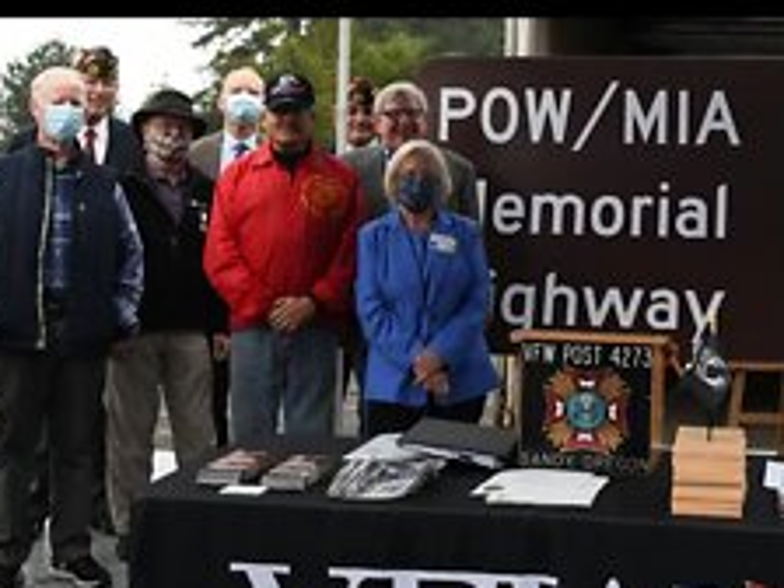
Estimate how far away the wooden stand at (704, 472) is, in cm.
310.0
